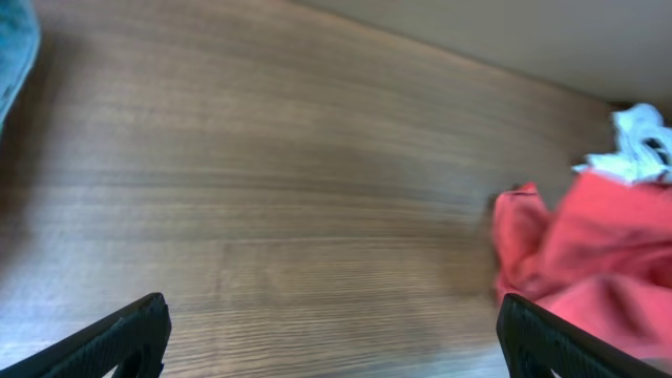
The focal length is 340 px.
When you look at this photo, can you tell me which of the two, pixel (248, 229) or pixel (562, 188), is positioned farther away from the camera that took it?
Pixel (562, 188), by depth.

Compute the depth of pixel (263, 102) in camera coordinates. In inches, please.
Somewhere near 13.0 inches.

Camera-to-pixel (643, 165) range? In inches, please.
Somewhere near 21.9 inches.

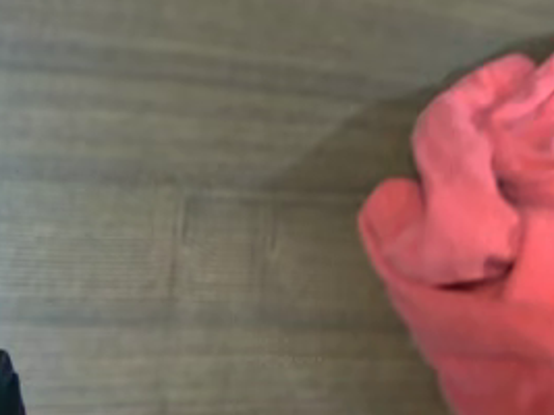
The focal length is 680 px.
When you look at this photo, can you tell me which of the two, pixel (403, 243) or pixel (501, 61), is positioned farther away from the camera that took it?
Pixel (501, 61), by depth.

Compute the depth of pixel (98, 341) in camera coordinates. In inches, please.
Somewhere near 10.0 inches.

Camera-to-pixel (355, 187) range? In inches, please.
Somewhere near 11.6 inches.

